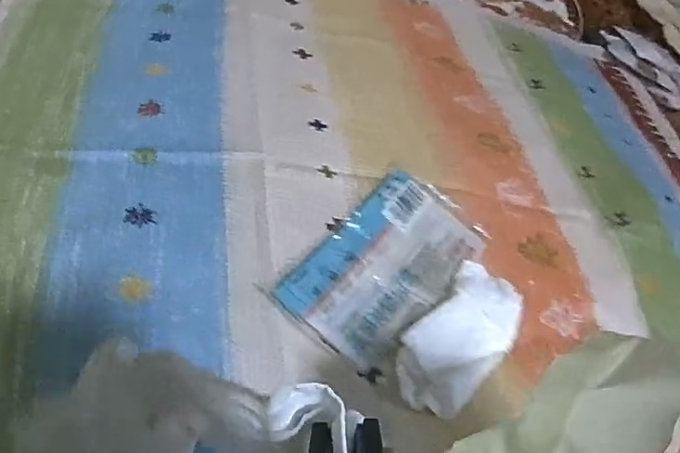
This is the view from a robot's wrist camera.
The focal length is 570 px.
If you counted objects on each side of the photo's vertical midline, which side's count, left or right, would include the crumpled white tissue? Right.
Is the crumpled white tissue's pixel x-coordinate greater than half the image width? Yes.
